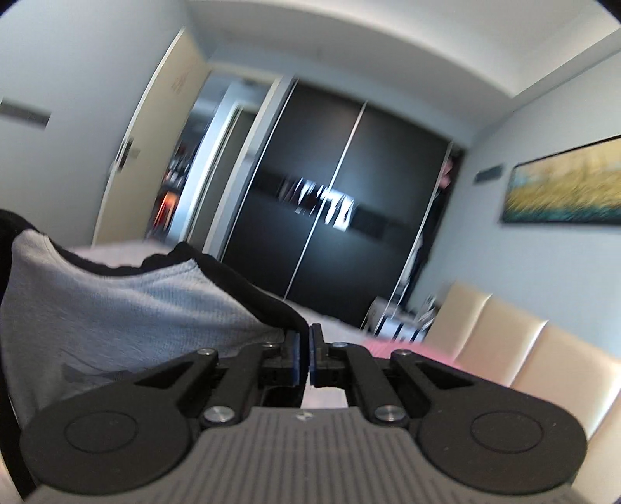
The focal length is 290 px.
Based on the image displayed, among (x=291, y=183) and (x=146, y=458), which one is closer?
(x=146, y=458)

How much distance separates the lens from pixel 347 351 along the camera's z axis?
94 millimetres

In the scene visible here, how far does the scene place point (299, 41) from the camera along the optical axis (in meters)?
2.076

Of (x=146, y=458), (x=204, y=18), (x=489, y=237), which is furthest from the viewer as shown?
(x=204, y=18)

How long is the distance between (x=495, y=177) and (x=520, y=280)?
3.153 ft

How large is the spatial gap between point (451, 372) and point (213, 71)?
10.966 ft

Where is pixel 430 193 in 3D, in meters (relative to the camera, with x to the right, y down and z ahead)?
(1.173, -0.612, 2.516)

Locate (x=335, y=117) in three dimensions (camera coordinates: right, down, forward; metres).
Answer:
(0.277, -1.331, 2.516)

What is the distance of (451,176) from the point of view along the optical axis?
252.0 cm

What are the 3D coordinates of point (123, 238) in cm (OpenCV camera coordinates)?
(-166.4, -17.7, 225.9)

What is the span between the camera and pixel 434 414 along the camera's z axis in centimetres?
5.3

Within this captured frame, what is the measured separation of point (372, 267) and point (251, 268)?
1.125m

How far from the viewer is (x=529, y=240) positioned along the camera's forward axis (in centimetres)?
115.5

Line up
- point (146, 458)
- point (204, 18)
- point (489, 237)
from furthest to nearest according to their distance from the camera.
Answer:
point (204, 18), point (489, 237), point (146, 458)

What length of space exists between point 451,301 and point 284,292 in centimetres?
151.7

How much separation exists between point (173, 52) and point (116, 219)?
1508mm

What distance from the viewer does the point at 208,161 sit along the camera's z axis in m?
3.644

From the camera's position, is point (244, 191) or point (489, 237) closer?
point (489, 237)

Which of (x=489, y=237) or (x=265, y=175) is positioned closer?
(x=489, y=237)

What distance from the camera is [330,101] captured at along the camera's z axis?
2507 millimetres

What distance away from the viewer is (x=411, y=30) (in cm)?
146.8

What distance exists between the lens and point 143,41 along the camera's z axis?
1440mm

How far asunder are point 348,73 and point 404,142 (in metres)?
0.875
